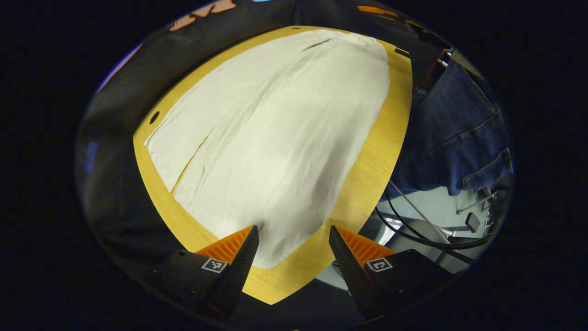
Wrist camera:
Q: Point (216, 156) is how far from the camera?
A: Approx. 19.9 cm
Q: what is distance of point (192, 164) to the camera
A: Approx. 20.0 cm
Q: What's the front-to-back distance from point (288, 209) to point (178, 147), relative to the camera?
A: Approx. 4.4 cm
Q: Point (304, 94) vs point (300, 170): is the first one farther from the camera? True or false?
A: True
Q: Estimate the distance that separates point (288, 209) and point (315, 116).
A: Approx. 14.7 cm
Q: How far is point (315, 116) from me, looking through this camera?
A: Approx. 19.6 cm
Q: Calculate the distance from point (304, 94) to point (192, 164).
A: Approx. 22.5 cm
